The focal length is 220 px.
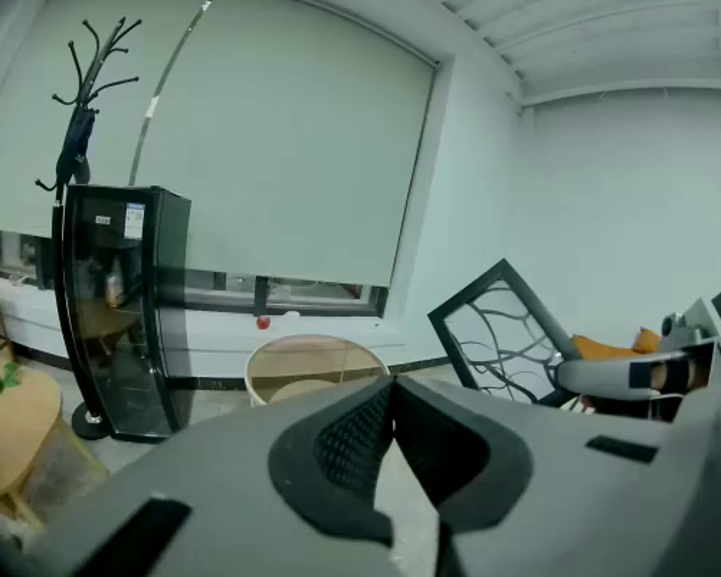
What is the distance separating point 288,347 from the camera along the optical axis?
1.117 m

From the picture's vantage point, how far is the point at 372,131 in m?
1.232

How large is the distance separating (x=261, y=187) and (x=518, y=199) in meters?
2.074

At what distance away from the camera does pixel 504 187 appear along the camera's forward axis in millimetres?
1550

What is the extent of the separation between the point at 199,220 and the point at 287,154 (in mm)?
617

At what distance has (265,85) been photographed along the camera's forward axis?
3.051 feet

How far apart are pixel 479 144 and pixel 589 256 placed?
4.071 feet

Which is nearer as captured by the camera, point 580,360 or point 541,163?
point 580,360

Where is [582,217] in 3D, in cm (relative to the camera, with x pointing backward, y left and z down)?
(-110.5, -168.9, -52.2)

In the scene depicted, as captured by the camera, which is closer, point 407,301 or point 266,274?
point 266,274

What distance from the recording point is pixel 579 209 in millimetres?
1116

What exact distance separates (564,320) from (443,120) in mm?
1786

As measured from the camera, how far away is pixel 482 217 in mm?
1534

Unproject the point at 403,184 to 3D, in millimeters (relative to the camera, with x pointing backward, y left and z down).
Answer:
(-1425, -296, -743)

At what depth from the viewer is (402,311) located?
1511 mm

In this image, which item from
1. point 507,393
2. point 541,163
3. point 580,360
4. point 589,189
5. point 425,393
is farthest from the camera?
point 541,163

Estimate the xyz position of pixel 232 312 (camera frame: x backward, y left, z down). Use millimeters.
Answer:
(-1342, 831, 166)

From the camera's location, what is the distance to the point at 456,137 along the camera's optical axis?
1252 mm

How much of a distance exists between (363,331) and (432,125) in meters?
1.562

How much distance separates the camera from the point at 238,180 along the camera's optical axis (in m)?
1.069

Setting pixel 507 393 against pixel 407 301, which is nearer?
pixel 507 393

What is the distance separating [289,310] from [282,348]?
437 mm

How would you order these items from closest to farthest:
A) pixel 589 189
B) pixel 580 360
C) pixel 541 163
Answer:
pixel 580 360
pixel 589 189
pixel 541 163
